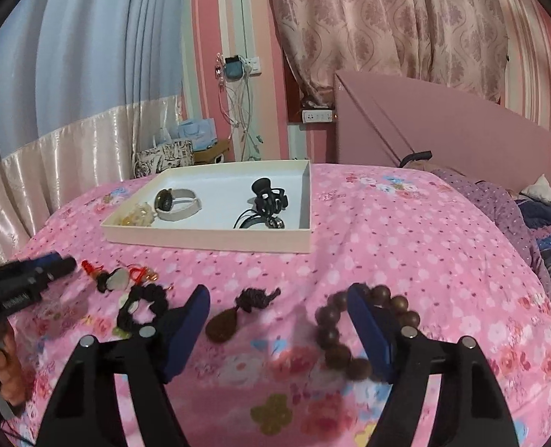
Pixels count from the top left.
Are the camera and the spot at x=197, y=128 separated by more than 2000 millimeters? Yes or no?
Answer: no
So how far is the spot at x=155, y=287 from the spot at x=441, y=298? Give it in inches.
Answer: 11.2 inches
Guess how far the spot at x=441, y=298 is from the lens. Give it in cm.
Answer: 17.1 centimeters
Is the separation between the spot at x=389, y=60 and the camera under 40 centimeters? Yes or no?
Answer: no
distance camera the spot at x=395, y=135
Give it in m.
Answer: 0.873 meters
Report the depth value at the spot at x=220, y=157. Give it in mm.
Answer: 1044 millimeters
